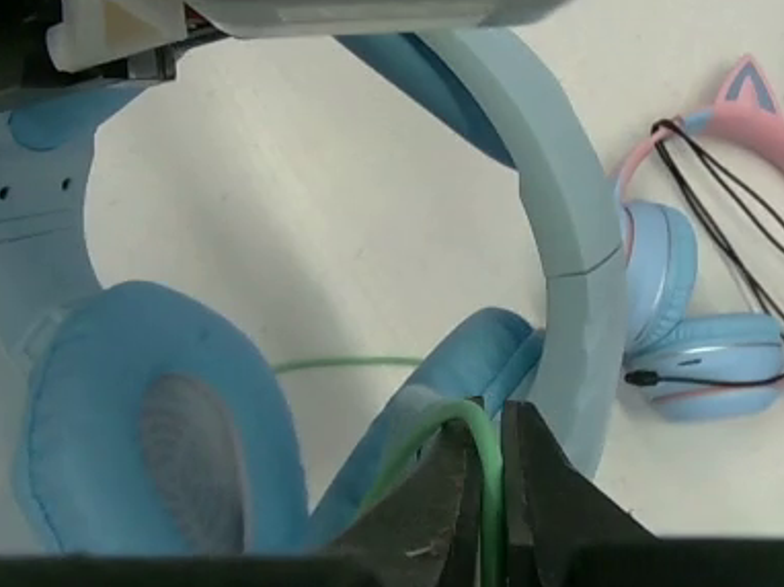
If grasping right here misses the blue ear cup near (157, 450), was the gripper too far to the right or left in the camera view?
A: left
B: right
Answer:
B: right
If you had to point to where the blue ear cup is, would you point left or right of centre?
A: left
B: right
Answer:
A: left
